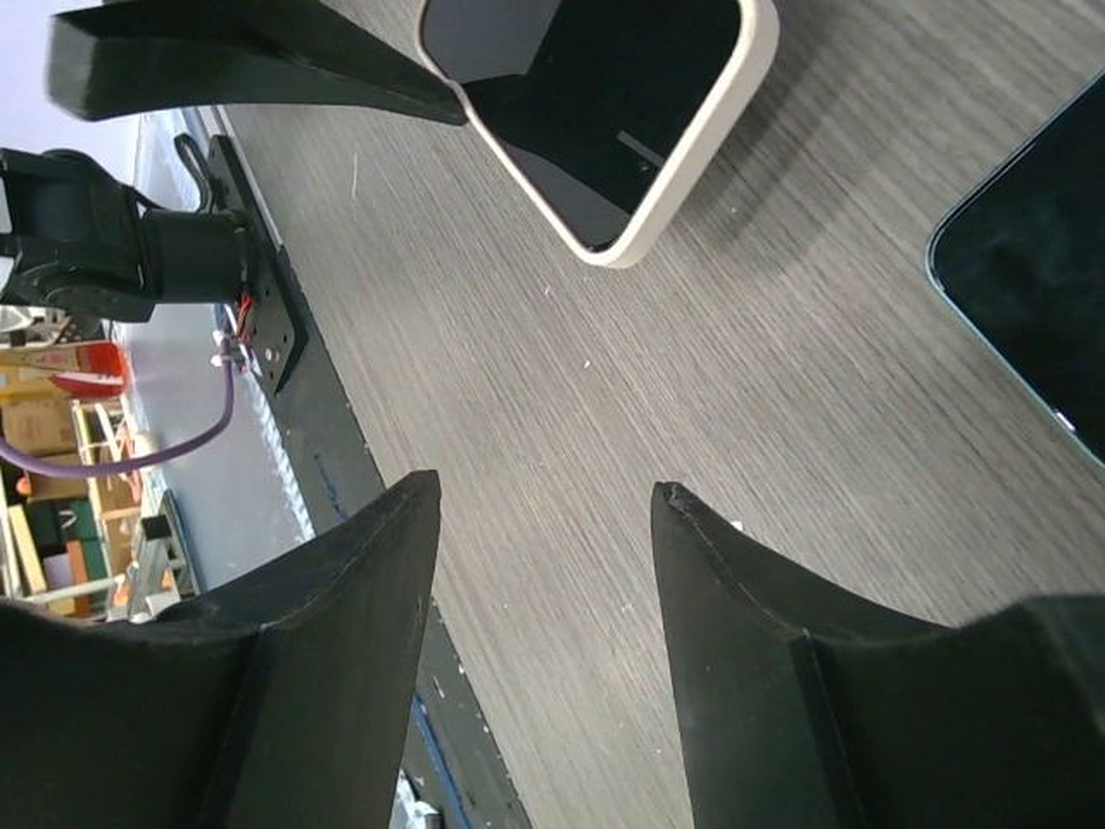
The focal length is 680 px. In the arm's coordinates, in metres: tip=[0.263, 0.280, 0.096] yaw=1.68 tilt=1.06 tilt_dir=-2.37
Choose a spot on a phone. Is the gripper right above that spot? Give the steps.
Phone: pixel (605, 102)
Where the gripper would land: (744, 453)
Gap right in the image ≈ -0.017 m
Gap up in the image ≈ 0.095 m
Image right, in the arm's axes = (cos(yaw), sin(yaw)) = (cos(1.68), sin(1.68)) = (-0.109, 0.994)
Image up, in the arm's axes = (-sin(yaw), cos(yaw)) = (-0.994, -0.109)
Move = gap right × image right + gap up × image up = -0.017 × (-0.109, 0.994) + 0.095 × (-0.994, -0.109) = (-0.093, -0.027) m
Goal = tip + move = (0.263, 0.280) + (-0.093, -0.027) = (0.170, 0.253) m
Distance to move = √((-0.093)² + (-0.027)²) = 0.097 m
Lined up (within 0.02 m)? 0.097 ≥ 0.02, so no
